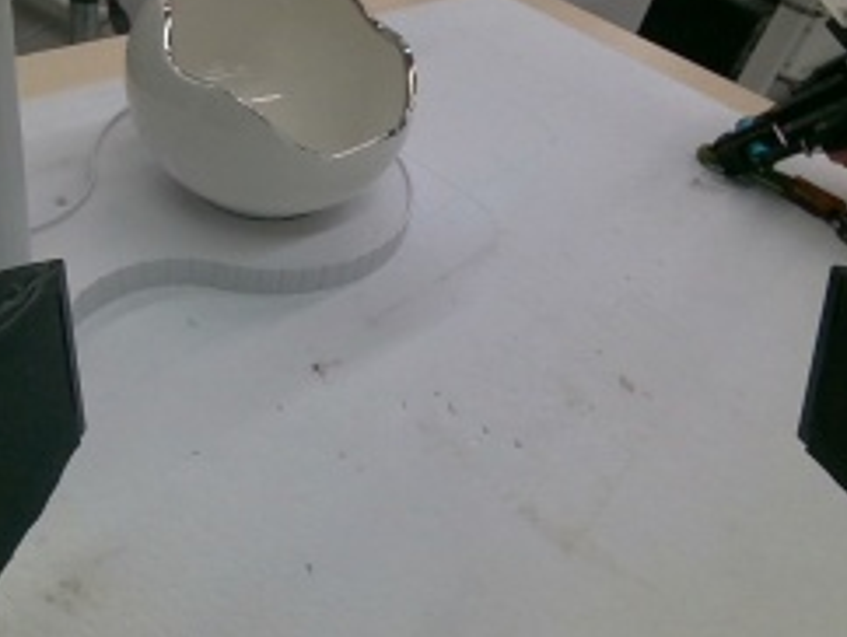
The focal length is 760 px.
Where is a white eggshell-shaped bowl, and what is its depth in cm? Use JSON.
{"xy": [267, 71], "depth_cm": 40.0}
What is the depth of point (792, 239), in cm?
49.8
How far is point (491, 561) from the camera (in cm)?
27.2
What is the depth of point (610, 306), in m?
0.401
